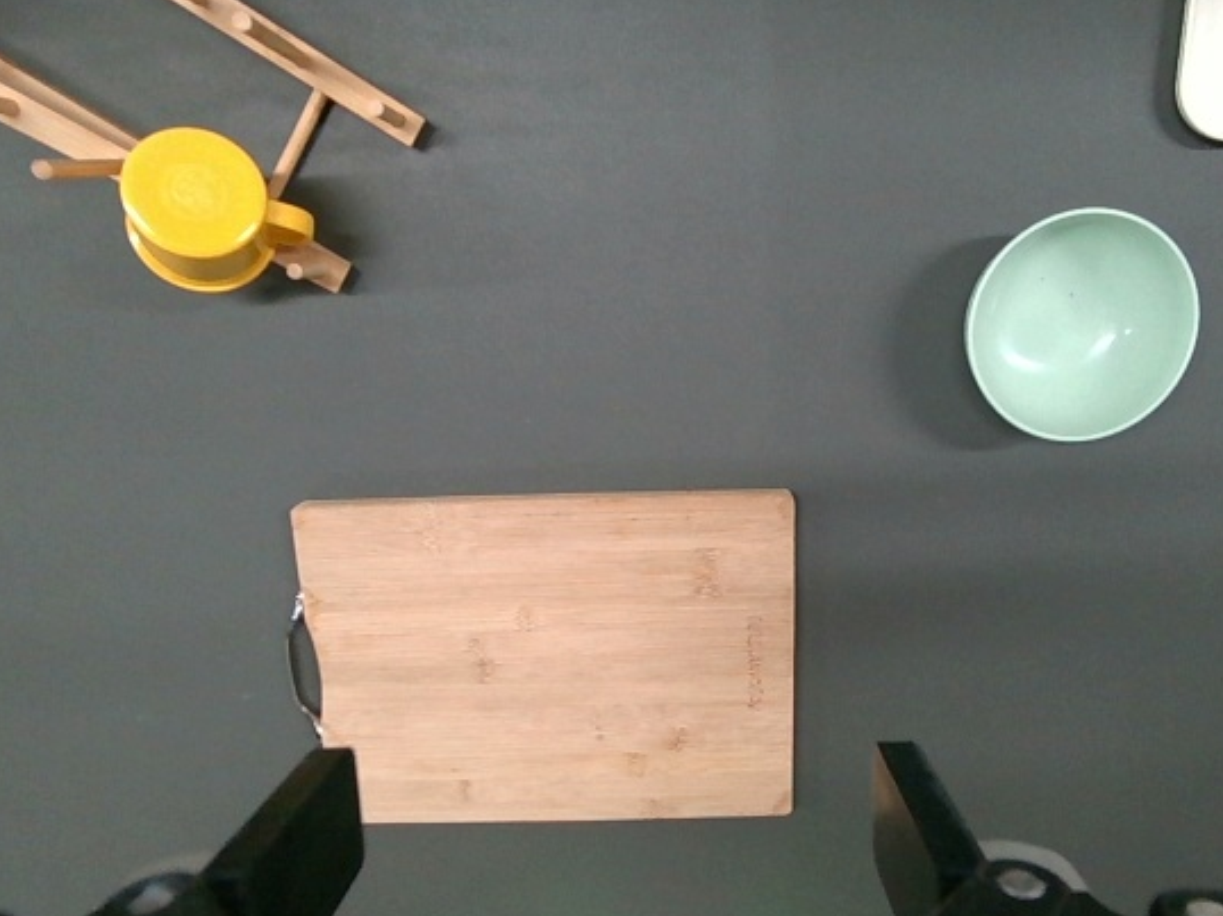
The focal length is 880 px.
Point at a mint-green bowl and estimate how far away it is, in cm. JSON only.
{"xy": [1080, 326], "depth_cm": 54.4}
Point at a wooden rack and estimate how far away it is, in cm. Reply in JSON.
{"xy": [346, 82], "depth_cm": 49.8}
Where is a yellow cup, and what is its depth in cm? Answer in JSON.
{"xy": [201, 203], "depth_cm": 44.2}
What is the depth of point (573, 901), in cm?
65.2
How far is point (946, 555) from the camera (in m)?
0.590
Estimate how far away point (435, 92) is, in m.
0.526
